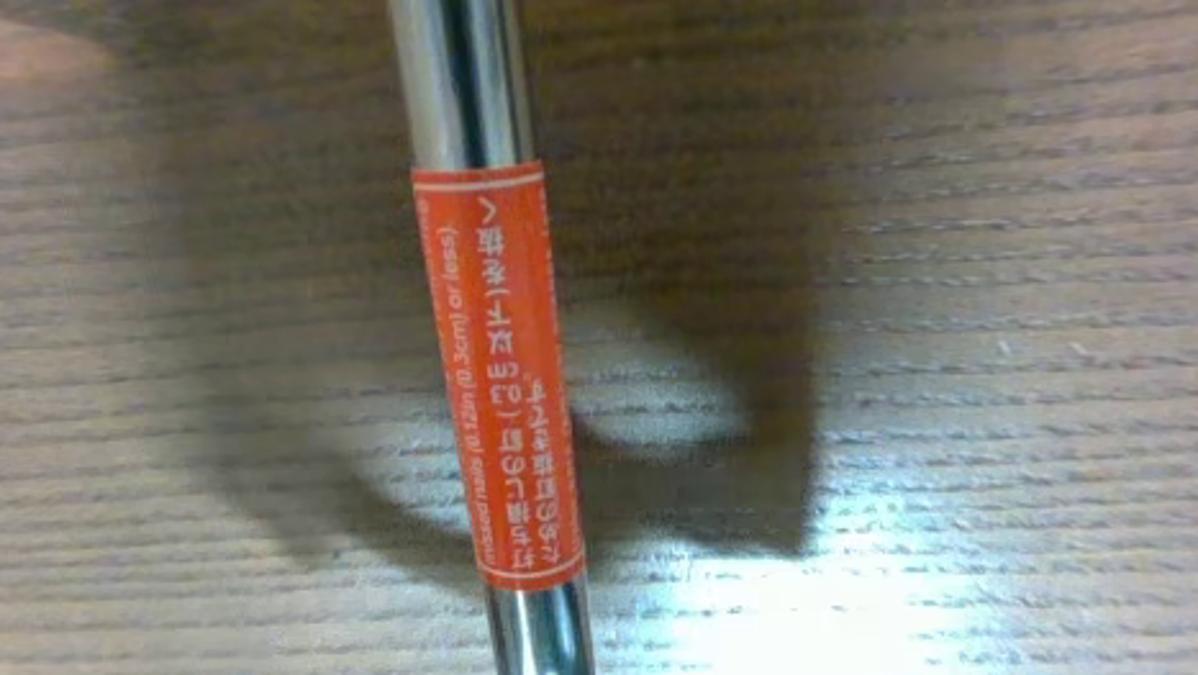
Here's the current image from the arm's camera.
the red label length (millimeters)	38
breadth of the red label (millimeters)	10
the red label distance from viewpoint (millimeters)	67
